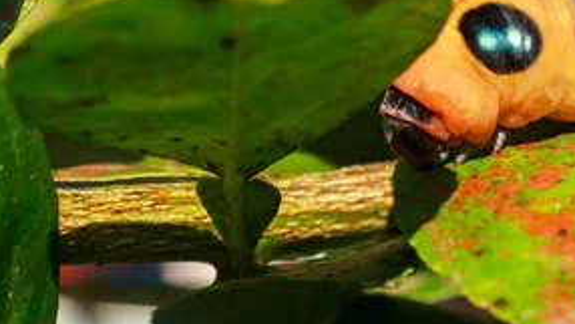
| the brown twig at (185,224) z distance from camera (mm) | 203 |
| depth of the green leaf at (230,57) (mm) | 169 |
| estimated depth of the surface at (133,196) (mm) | 202 |
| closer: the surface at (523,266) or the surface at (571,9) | surface at (523,266) |
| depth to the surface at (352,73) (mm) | 176 |
